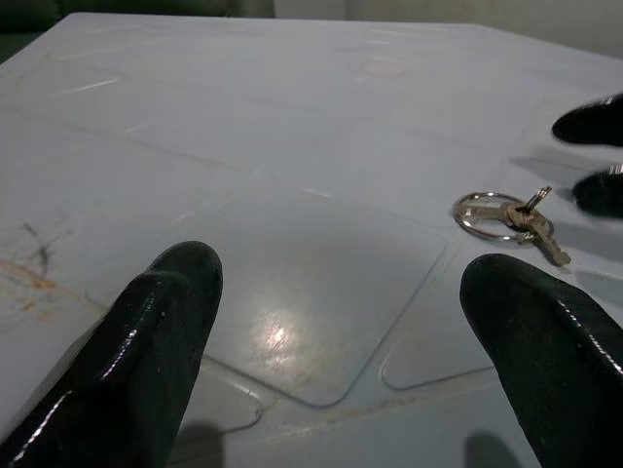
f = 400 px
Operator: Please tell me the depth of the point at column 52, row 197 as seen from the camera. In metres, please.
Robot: 0.197 m
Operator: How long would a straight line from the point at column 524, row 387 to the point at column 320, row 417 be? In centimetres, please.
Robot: 5.8 cm
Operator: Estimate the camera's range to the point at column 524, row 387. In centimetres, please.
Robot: 7.8 cm
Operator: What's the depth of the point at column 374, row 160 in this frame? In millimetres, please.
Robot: 251 mm
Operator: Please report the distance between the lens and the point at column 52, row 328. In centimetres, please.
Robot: 13.3 cm
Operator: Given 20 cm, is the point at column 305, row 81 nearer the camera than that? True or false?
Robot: false
